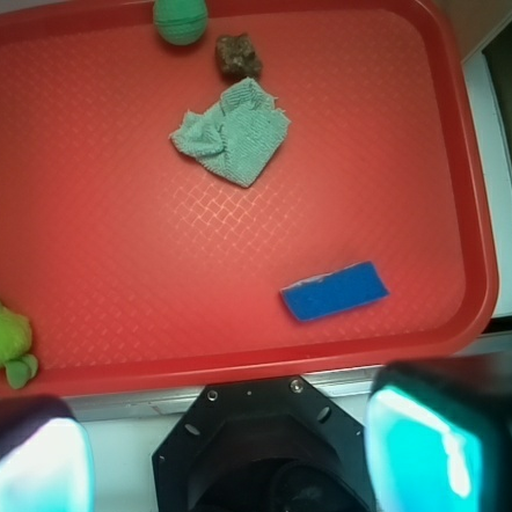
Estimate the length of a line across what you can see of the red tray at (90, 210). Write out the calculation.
Physical size: about 25.7 cm
Opposite edges: (199, 43), (227, 380)
Size in pixels = sqrt((227 - 199)^2 + (380 - 43)^2) = 338 px
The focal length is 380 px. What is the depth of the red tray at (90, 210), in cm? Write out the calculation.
Depth = focal length * physical size / size in pixels = 380 * 25.7 / 338 = 28.9 cm
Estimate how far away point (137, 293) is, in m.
0.277
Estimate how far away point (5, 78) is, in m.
0.282
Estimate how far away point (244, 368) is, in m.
0.263
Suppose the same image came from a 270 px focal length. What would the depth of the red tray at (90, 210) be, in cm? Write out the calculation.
Depth = focal length * physical size / size in pixels = 270 * 25.7 / 338 = 20.5 cm
